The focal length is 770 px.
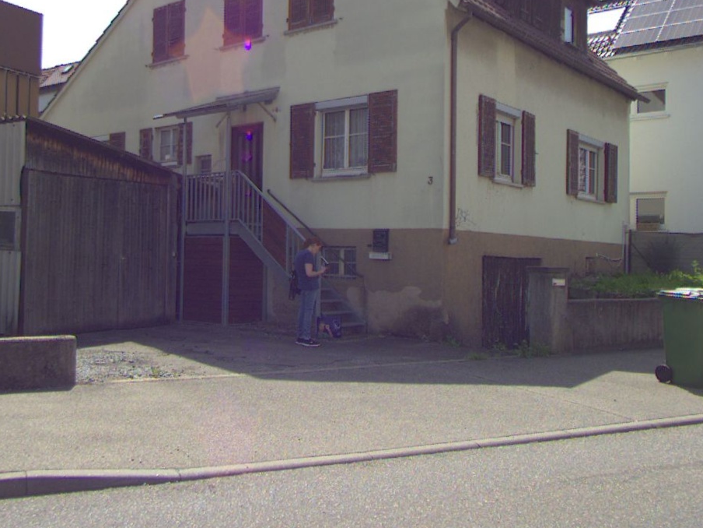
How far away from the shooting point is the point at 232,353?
10306mm

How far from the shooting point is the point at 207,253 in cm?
1392

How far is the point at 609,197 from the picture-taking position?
62.3ft

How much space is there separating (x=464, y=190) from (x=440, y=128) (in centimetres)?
124

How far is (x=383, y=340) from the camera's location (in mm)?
12274

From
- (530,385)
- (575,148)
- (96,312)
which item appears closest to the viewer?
(530,385)

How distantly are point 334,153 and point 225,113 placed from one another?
7.04 feet

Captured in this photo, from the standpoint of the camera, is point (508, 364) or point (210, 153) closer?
point (508, 364)

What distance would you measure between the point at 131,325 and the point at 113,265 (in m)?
1.14

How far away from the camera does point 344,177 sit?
13.5m

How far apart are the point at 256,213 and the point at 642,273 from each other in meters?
8.05

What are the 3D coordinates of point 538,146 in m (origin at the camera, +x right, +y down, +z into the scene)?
(3.66, -2.25, 15.77)

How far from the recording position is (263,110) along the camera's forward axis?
14681 mm

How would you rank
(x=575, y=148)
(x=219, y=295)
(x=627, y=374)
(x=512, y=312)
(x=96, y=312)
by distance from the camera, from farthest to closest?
(x=575, y=148), (x=512, y=312), (x=219, y=295), (x=96, y=312), (x=627, y=374)

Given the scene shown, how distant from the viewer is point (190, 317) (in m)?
14.3

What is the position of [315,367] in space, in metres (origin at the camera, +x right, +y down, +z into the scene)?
(-0.46, 1.20, 9.34)

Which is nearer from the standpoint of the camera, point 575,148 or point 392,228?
point 392,228

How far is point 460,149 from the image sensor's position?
13.1 metres

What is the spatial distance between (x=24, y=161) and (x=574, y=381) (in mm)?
8299

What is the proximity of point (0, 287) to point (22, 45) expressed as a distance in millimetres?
4417

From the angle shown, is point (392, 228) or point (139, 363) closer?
point (139, 363)

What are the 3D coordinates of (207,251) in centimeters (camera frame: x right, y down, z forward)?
(-268, -22, 1396)

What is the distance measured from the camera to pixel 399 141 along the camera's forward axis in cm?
1295
